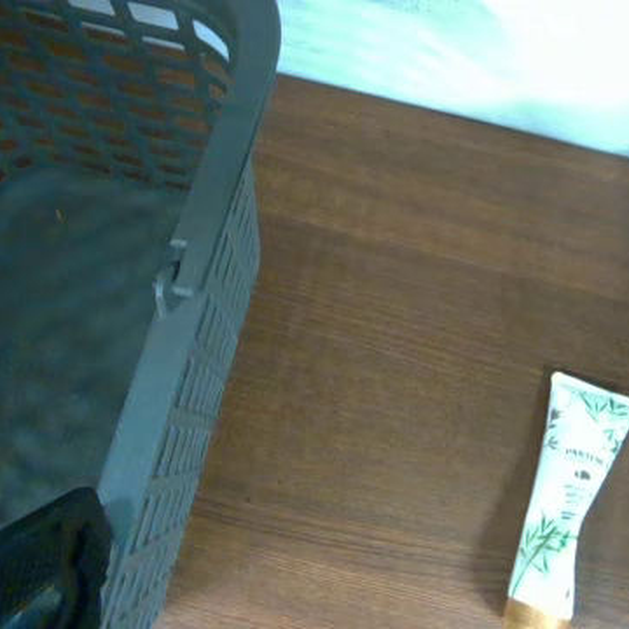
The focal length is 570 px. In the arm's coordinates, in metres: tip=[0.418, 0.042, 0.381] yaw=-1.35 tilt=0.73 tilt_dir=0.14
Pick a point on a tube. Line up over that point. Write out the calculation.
Tube: at (593, 413)
Where the gripper would land: (356, 483)
Gap right in the picture ≈ 0.200 m
Gap up in the picture ≈ 0.060 m
Picture right, in the arm's axes = (cos(yaw), sin(yaw)) = (cos(-1.35), sin(-1.35)) = (0.219, -0.976)
Picture up, in the arm's axes = (-sin(yaw), cos(yaw)) = (0.976, 0.219)
Move = gap right × picture right + gap up × picture up = 0.200 × (0.219, -0.976) + 0.060 × (0.976, 0.219) = (0.102, -0.182) m
New position = tip + move = (0.418, 0.042) + (0.102, -0.182) = (0.520, -0.140) m
Distance to move = √(0.102² + (-0.182)²) = 0.209 m
Lined up to begin with (within 0.02 m)? 0.209 ≥ 0.02, so no
